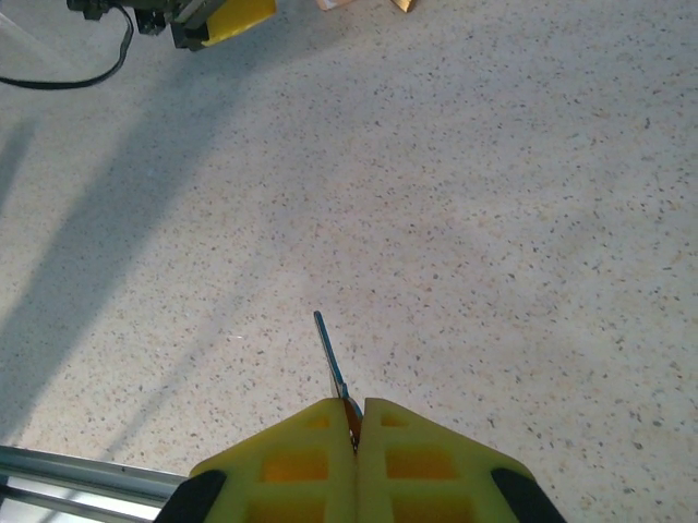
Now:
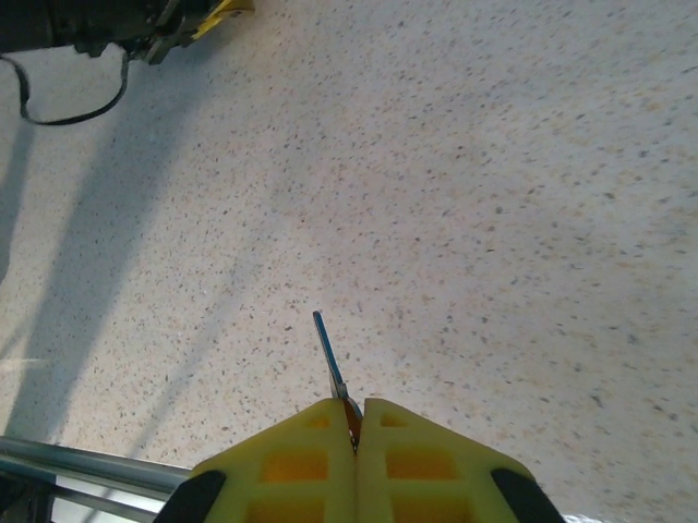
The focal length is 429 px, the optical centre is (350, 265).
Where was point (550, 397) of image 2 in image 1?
[459, 418]
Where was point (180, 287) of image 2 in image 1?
[163, 308]
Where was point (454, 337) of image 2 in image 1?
[394, 369]
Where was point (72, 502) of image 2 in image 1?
[24, 503]
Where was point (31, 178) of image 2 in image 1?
[16, 189]
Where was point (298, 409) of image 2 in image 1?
[262, 419]
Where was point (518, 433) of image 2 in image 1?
hidden
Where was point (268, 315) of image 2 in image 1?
[244, 340]
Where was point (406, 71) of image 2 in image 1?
[377, 160]
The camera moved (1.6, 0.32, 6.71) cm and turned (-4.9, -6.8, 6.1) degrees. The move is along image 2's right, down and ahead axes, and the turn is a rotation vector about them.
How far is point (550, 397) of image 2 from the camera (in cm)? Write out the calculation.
Match in image 1: (459, 418)
Lens distortion: small
Corrected for the turn = (459, 418) rotated by (4.9, 6.8, -6.1) degrees = (526, 368)
Shift in y = 368 - 397 = -29 px
Pixels from centre = 368 - 265 = 103 px
Depth = (focal length * move down - pixels from centre * move ahead) / shift = (429 * 0.32 - 103 * 6.71) / (-29) = (137.28 - 691.13) / (-29) = -553.85 / (-29) = 19.1 cm
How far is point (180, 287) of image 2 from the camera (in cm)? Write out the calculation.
Match in image 1: (163, 308)
Lens distortion: small
Corrected for the turn = (163, 308) rotated by (4.9, 6.8, -6.1) degrees = (225, 286)
Shift in x = 225 - 180 = 45 px
Pixels from centre = 225 - 350 = -125 px
Depth = (focal length * move right - pixels from centre * move ahead) / shift = (429 * 1.6 - (-125) * 6.71) / 45 = (686.4 - (-838.75)) / 45 = 1525.15 / 45 = 33.9 cm
